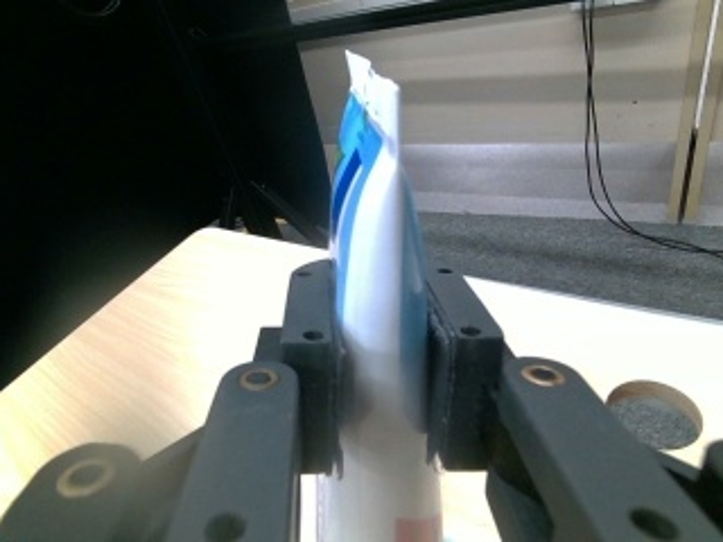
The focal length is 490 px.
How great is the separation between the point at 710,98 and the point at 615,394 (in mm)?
1180

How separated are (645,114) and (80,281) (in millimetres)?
1550

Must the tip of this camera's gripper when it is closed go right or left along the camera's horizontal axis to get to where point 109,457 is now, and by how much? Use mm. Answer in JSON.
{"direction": "left", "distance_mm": 32}

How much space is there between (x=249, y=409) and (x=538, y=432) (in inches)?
1.46

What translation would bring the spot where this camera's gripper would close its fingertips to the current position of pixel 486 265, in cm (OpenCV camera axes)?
(36.6, -2.5, 136.7)

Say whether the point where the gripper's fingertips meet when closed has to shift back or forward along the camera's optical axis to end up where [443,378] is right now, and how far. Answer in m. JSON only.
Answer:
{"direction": "back", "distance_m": 0.031}

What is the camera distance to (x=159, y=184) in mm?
1465

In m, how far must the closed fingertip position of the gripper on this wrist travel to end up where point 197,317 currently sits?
0.442

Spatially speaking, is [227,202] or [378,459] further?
[227,202]

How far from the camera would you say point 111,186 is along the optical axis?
1.339 meters

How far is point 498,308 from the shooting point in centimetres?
42.1

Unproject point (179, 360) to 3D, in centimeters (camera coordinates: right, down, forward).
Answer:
(-17.9, 8.8, 46.8)

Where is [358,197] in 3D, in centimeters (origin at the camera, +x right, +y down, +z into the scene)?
(-0.1, -1.3, 8.4)

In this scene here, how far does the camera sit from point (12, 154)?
112.2 centimetres

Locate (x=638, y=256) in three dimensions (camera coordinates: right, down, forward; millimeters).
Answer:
(730, -39, 1349)

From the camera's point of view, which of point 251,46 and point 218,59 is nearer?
point 251,46

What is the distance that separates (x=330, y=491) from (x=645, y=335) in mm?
344

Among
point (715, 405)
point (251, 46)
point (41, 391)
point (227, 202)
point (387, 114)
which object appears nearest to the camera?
point (387, 114)

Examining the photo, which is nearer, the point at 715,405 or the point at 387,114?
the point at 387,114

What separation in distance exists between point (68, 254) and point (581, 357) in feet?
4.301

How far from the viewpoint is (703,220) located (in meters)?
1.381

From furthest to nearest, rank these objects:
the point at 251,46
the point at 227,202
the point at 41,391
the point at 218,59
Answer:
the point at 227,202
the point at 218,59
the point at 251,46
the point at 41,391

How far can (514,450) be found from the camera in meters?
0.073

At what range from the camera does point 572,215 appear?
1.544 metres

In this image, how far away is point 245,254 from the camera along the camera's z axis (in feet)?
1.935

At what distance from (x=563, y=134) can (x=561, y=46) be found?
0.803 ft

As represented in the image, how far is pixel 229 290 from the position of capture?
21.23 inches
